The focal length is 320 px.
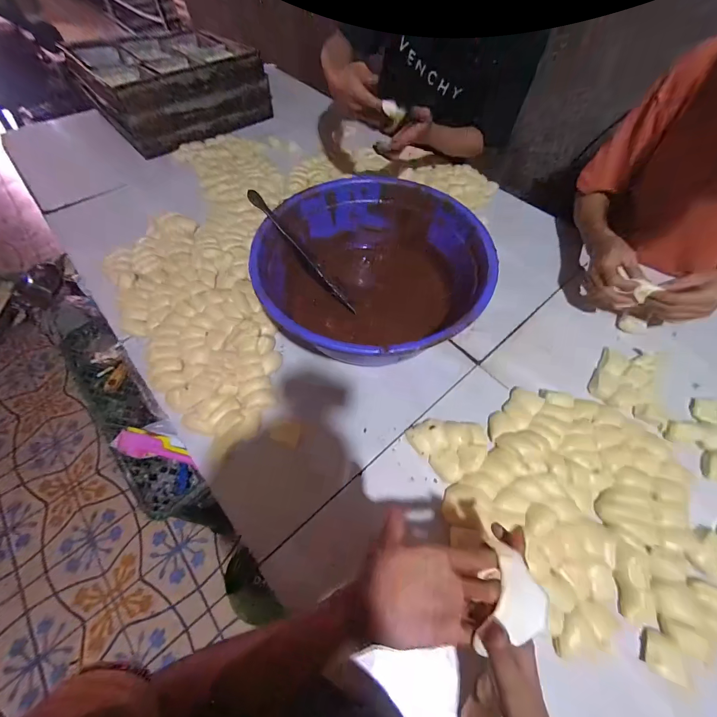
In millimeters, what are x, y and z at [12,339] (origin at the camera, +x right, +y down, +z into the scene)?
(-1897, -105, 1764)

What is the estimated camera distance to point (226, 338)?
626 mm

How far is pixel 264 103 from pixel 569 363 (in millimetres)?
1206

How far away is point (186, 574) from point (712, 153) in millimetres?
1891

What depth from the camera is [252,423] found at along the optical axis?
0.551 m

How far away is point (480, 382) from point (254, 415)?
0.416 m

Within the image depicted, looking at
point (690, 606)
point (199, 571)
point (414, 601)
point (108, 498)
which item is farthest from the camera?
point (108, 498)

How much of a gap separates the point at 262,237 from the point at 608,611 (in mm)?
762

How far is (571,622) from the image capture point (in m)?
0.413

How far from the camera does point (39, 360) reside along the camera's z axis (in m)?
1.711

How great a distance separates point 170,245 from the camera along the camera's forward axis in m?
0.738

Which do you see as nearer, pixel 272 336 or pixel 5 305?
pixel 272 336

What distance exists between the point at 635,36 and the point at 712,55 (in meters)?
0.430

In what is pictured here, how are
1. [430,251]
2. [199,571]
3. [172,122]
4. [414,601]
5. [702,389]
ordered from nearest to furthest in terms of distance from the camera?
[414,601]
[430,251]
[702,389]
[172,122]
[199,571]

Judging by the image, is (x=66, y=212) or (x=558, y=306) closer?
(x=558, y=306)

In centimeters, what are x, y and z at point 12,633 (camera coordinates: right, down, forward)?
(-127.7, 101.7, 118.7)

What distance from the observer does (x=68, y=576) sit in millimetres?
1246

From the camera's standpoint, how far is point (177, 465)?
682 mm

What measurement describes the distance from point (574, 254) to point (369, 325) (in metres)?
0.518

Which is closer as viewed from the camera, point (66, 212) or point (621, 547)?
point (621, 547)

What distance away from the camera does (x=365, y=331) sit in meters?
0.813

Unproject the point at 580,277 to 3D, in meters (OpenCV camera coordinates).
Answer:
(0.508, -0.184, 0.735)

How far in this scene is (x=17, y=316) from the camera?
174.5 centimetres
